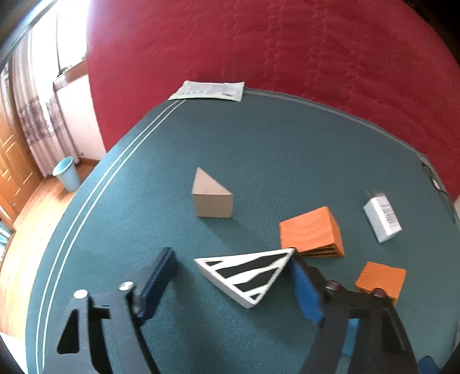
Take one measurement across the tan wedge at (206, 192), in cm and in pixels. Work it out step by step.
Real size: about 2.8 cm
Opposite edges: (191, 192), (231, 193)
Apparent size = sqrt((231 - 191)^2 + (193 - 192)^2) = 40 px
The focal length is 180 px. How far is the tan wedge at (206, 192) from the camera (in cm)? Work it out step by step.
Depth = focal length * real size / apparent size = 180 * 2.8 / 40 = 12.6 cm
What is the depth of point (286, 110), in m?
0.28
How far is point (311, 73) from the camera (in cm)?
30.1
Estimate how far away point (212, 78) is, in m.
0.37
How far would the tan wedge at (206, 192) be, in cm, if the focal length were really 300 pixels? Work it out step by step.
Depth = focal length * real size / apparent size = 300 * 2.8 / 40 = 21.0 cm
